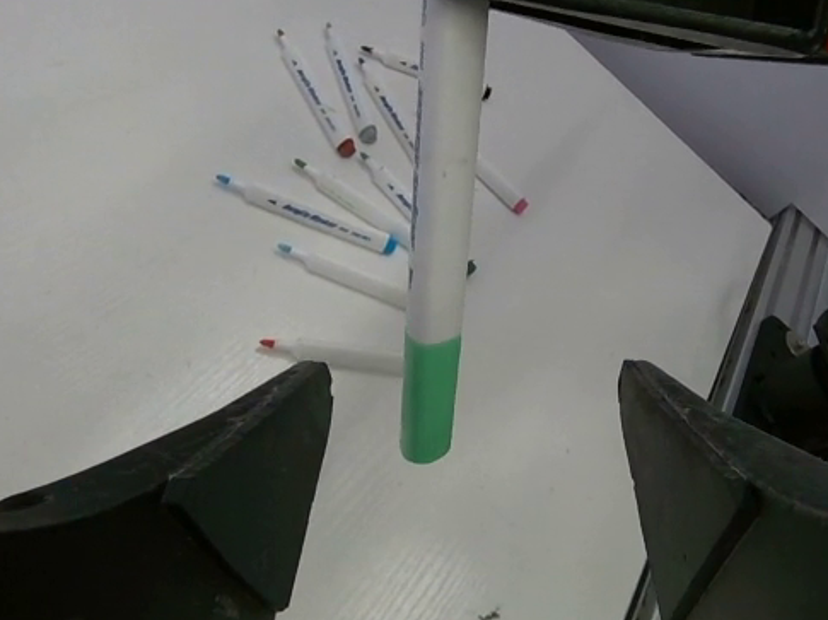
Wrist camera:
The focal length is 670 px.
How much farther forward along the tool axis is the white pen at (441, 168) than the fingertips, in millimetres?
21
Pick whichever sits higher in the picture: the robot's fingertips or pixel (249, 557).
the robot's fingertips
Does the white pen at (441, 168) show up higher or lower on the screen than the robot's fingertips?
higher
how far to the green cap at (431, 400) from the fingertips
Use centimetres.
1.1
